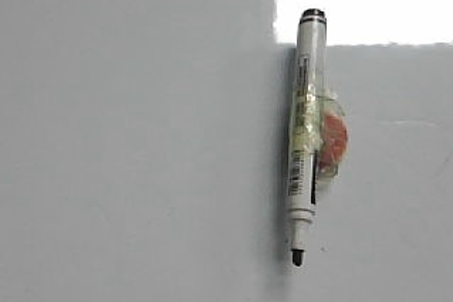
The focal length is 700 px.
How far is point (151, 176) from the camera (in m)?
0.358
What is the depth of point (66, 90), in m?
0.370
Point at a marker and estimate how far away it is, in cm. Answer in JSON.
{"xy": [306, 139], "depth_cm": 34.3}
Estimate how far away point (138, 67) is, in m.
0.375
